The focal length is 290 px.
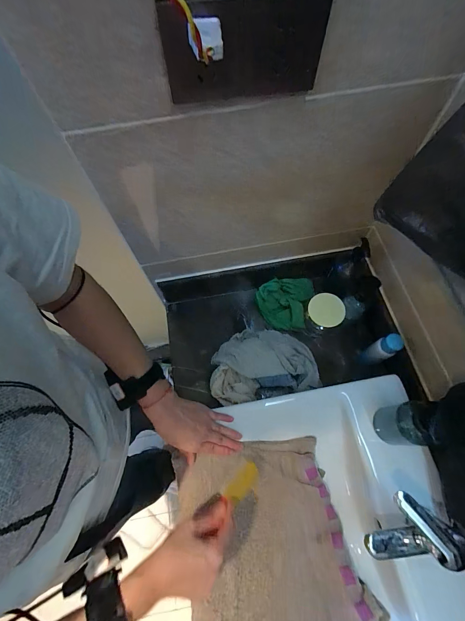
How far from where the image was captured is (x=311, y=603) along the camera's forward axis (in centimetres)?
48.4

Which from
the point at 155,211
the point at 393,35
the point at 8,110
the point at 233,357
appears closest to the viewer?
the point at 8,110

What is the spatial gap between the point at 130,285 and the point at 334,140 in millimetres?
454

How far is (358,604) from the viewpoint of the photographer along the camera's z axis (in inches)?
18.72

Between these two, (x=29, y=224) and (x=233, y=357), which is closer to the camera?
(x=29, y=224)

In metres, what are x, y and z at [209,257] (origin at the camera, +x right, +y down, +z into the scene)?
(-0.052, -0.122, 0.666)

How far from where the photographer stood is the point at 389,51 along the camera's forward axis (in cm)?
39.0

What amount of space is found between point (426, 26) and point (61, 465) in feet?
2.095

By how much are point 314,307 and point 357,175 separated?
293 mm

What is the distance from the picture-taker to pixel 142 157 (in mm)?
402

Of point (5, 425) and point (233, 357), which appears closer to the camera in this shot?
point (5, 425)

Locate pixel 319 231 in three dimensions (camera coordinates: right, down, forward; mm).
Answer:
(198, -179, 658)

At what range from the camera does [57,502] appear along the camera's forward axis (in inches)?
10.53

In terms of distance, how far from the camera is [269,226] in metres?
0.613

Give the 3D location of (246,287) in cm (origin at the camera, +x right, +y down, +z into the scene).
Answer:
(3.8, -6.4, 80.1)

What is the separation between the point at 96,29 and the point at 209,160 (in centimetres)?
19.1

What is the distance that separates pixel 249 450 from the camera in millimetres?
553

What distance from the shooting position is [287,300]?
2.454 feet

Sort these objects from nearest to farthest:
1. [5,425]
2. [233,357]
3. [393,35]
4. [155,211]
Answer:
[5,425] → [393,35] → [155,211] → [233,357]

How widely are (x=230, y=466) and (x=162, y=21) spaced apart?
0.613m

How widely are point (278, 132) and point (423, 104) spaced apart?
8.42 inches

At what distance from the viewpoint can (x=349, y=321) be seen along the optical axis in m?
0.730

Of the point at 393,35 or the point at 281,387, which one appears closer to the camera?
the point at 393,35
